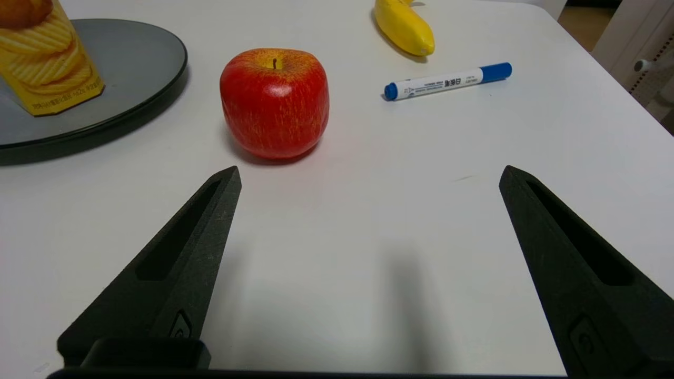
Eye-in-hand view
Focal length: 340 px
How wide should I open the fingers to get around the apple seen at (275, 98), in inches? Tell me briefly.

Around 2.9 inches across.

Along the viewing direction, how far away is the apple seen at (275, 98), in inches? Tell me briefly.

Around 8.5 inches.

